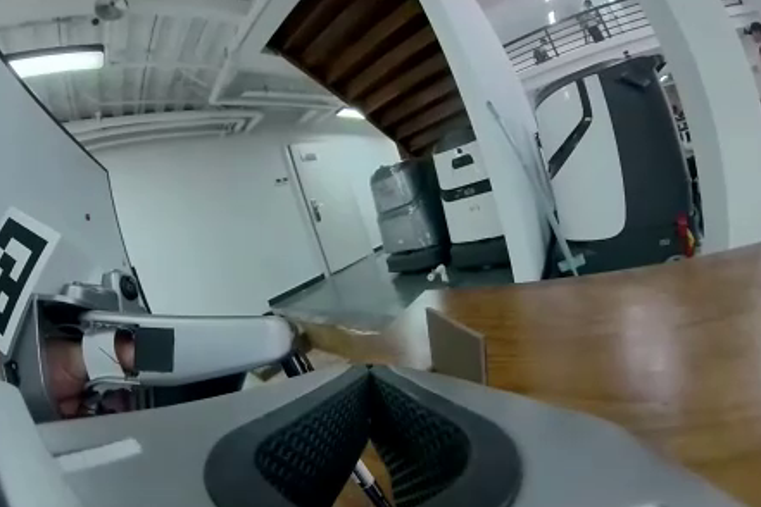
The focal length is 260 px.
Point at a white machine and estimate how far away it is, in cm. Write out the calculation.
Location: (468, 200)
Edge pixels: (457, 131), (481, 267)
Size in pixels = √((481 - 457)² + (267 - 131)²) = 138 px
Physical size ≈ 101.3 cm
Depth = focal length × physical size / size in pixels = 260 × 101.3 / 138 = 190.9 cm
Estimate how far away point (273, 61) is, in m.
2.018
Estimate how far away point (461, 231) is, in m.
1.927
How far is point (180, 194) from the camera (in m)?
2.491
